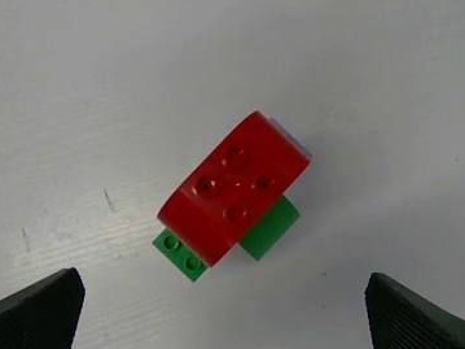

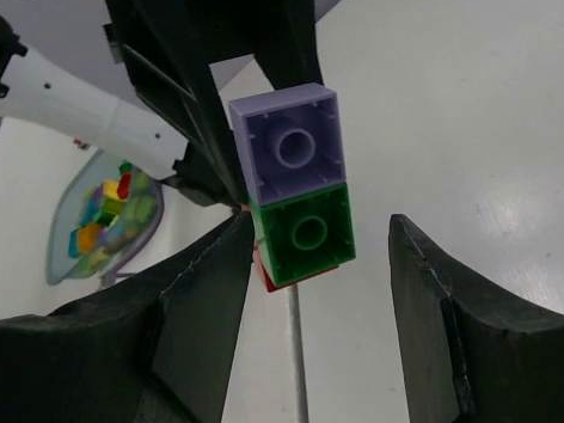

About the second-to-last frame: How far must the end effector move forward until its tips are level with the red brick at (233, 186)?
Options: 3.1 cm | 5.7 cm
5.7 cm

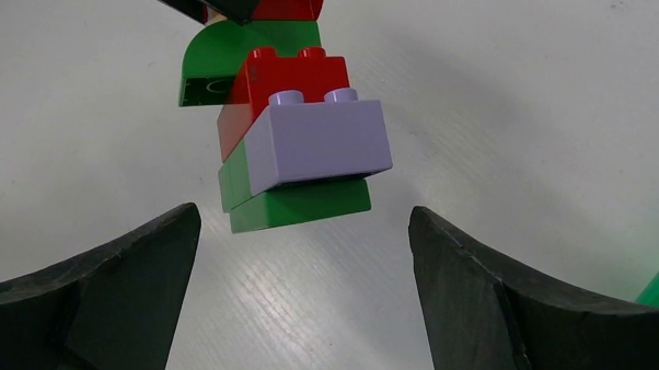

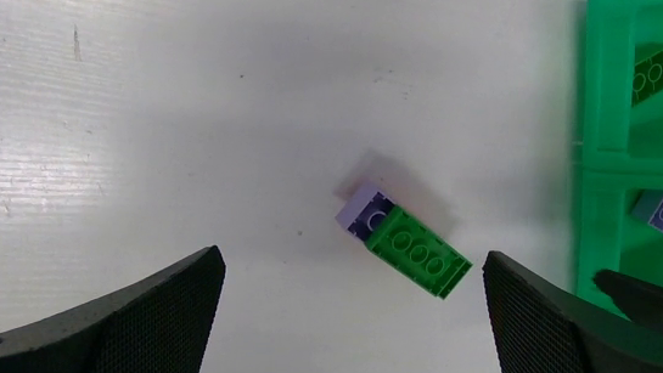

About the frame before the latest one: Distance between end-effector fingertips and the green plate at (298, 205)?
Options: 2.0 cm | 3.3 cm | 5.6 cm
3.3 cm

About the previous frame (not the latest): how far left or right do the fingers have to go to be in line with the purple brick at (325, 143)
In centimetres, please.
0.7 cm to the right

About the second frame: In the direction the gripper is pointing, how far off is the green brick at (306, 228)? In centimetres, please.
0.5 cm

